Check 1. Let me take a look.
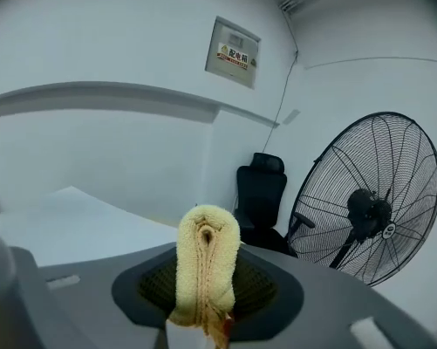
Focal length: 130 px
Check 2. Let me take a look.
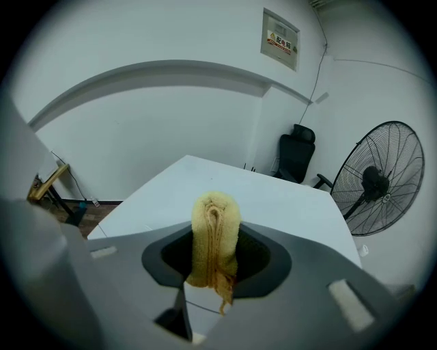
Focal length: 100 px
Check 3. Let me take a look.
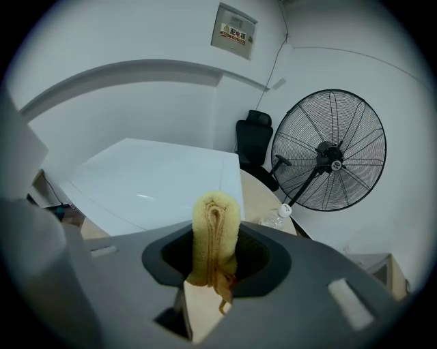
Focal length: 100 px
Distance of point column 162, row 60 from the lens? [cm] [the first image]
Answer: 68
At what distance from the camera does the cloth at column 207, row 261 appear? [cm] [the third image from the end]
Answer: 8
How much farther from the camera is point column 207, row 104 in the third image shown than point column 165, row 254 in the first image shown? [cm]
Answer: 95
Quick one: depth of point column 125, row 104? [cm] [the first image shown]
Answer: 78
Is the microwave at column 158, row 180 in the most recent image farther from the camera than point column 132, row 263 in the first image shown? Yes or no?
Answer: yes
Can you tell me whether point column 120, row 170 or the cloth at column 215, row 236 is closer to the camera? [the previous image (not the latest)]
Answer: cloth at column 215, row 236
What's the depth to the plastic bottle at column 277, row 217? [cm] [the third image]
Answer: 22
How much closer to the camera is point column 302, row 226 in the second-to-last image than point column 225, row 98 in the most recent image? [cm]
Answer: 82
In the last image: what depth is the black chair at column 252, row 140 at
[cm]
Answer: 123
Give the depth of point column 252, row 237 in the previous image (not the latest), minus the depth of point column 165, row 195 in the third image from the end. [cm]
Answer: -104
